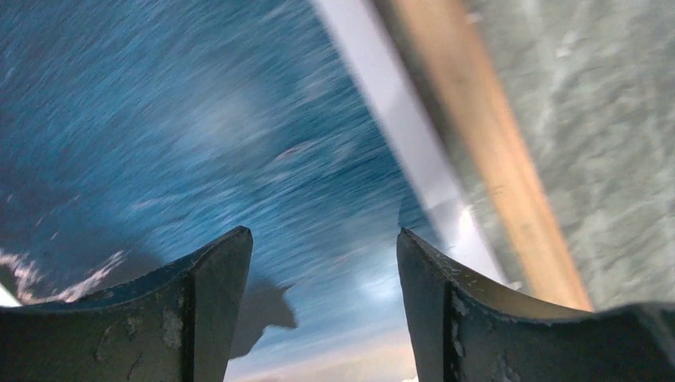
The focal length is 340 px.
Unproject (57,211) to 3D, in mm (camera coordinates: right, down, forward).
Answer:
(-159, 10, 193)

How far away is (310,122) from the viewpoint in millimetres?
147

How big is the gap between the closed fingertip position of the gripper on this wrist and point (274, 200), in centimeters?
3.2

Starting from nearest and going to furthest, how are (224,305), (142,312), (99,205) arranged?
(142,312)
(224,305)
(99,205)

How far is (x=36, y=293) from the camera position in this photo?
0.737 feet

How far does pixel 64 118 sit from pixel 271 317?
148 millimetres

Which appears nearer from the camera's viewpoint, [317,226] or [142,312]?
[142,312]

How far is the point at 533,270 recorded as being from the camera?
158 millimetres

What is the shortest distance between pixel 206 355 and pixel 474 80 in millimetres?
134

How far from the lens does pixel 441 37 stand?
130 mm

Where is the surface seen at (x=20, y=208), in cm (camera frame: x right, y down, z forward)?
(-18.5, 0.9, 19.9)

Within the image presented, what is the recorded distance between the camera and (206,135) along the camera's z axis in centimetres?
15.8

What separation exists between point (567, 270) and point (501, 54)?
100mm

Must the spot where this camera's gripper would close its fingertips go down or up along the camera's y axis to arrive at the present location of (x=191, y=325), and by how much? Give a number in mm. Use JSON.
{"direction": "down", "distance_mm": 17}

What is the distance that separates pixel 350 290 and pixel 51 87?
0.581ft

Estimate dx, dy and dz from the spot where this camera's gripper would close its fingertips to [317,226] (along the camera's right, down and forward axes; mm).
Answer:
(-3, -1, 17)

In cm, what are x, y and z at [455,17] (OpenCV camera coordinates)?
(4.4, -6.5, 12.6)

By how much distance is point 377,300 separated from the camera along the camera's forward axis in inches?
6.92

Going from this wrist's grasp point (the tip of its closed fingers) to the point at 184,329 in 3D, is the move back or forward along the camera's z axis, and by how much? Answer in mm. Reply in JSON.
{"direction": "back", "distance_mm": 64}

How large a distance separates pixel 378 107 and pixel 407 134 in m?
0.017

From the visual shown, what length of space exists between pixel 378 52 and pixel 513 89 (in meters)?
0.054

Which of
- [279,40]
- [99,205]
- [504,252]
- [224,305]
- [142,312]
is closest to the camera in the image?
[142,312]

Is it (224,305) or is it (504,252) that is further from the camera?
(504,252)

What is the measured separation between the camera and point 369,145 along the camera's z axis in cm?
14.6

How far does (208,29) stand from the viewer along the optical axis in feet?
0.460

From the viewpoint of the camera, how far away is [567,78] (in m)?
0.128

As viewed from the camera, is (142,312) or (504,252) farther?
(504,252)
